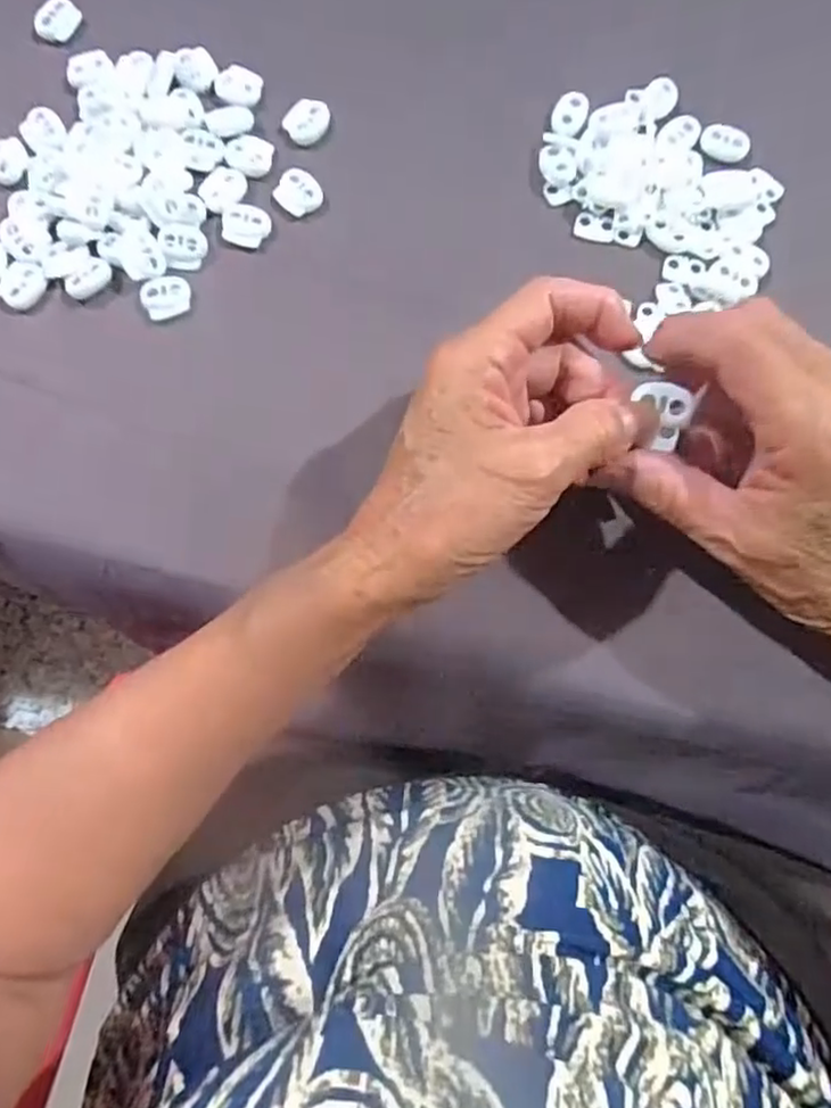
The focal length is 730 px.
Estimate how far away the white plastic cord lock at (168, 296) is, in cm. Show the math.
Opposite edges: (139, 299), (191, 299)
True span ≈ 2.4 cm
Span in pixels = 191 - 139 = 52 px
Distance from the camera = focal length × true span / span in pixels = 730 × 2.4 / 52 = 33.7 cm
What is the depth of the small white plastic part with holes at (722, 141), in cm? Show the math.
Opposite edges: (699, 144), (751, 144)
True span ≈ 2.4 cm
Span in pixels = 751 - 699 = 52 px
Distance from the camera = focal length × true span / span in pixels = 730 × 2.4 / 52 = 33.7 cm
